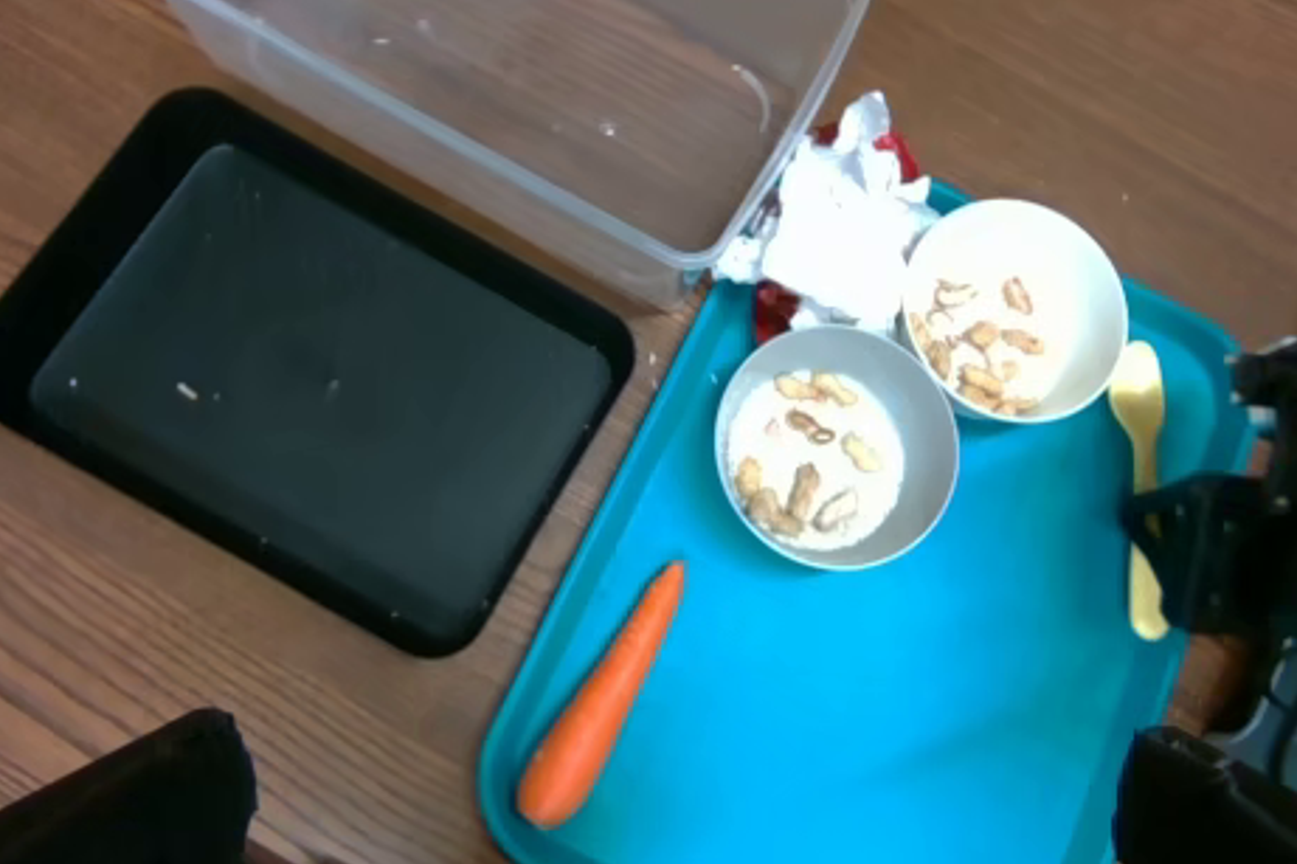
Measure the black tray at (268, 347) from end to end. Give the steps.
Actual size: about 27.2 cm
Endpoints: (58, 228), (551, 505)
Size in pixels = sqrt((551 - 58)^2 + (505 - 228)^2) = 565 px
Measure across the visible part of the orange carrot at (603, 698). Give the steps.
Actual size: about 13.6 cm
Endpoints: (534, 824), (679, 563)
Size in pixels = sqrt((679 - 534)^2 + (824 - 563)^2) = 299 px
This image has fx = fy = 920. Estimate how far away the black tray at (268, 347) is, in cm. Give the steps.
Distance from the camera = focal length * actual size / size in pixels = 920 * 27.2 / 565 = 44.3 cm
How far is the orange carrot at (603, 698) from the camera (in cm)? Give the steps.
Distance from the camera = focal length * actual size / size in pixels = 920 * 13.6 / 299 = 41.8 cm
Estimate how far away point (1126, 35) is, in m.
0.567
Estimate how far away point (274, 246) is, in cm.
47.5
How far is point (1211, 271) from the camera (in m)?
0.541
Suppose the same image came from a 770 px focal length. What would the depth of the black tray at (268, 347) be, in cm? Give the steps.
Distance from the camera = focal length * actual size / size in pixels = 770 * 27.2 / 565 = 37.1 cm
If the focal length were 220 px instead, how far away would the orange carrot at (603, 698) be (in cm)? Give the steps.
Distance from the camera = focal length * actual size / size in pixels = 220 * 13.6 / 299 = 10.0 cm
